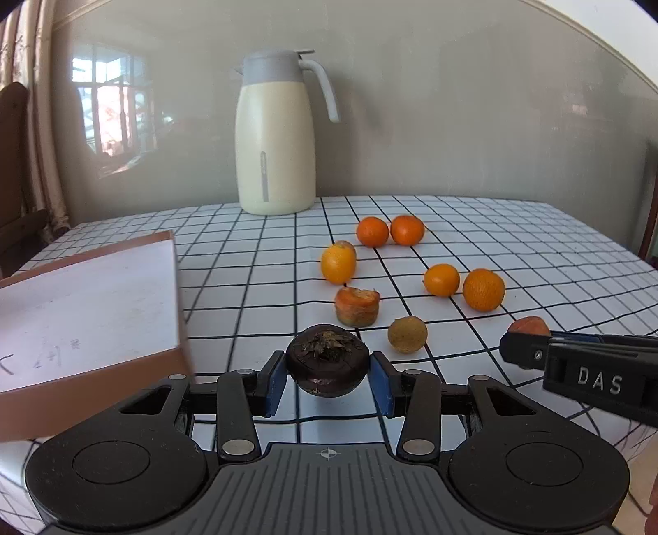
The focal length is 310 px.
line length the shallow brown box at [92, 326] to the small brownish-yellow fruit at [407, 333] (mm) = 277
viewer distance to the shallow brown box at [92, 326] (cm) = 22.6
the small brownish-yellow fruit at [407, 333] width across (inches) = 1.1
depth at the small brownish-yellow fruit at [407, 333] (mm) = 202
